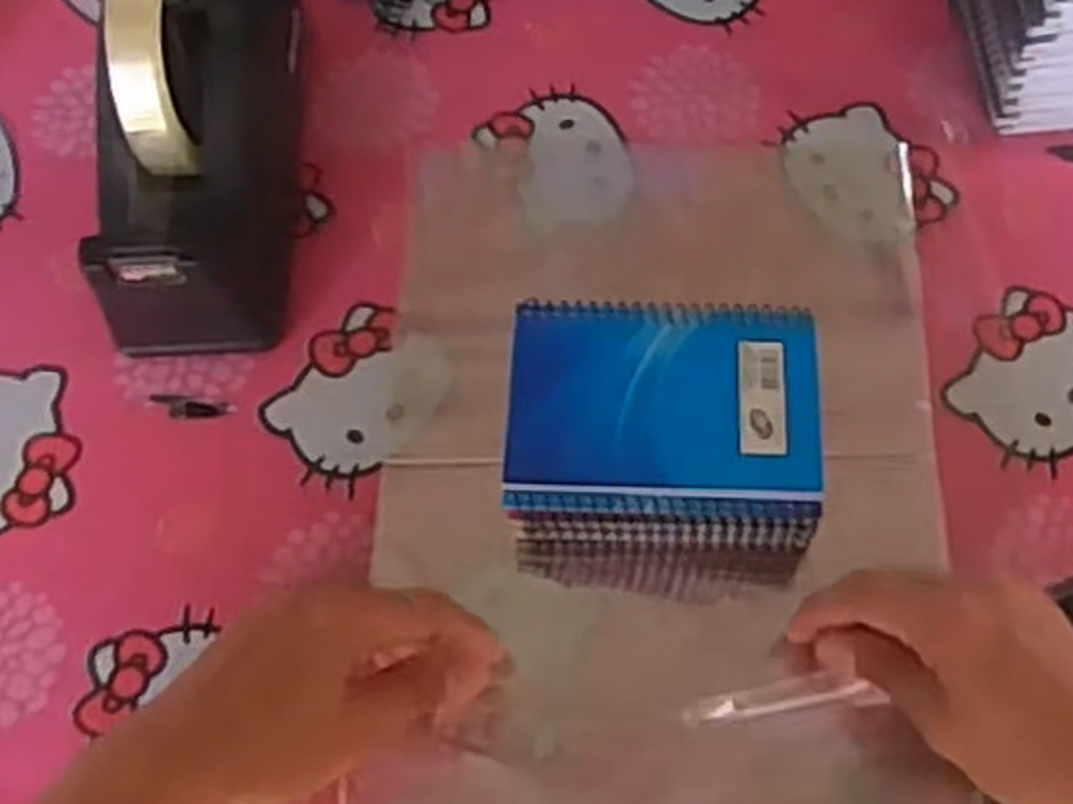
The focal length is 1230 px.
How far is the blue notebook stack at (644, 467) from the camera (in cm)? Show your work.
Endpoints: (503, 453), (825, 453)
True size ≈ 13.9 cm
Size in the image = 825 - 503 = 322 px
Distance = focal length * true size / size in the image = 1230 * 13.9 / 322 = 53.1 cm
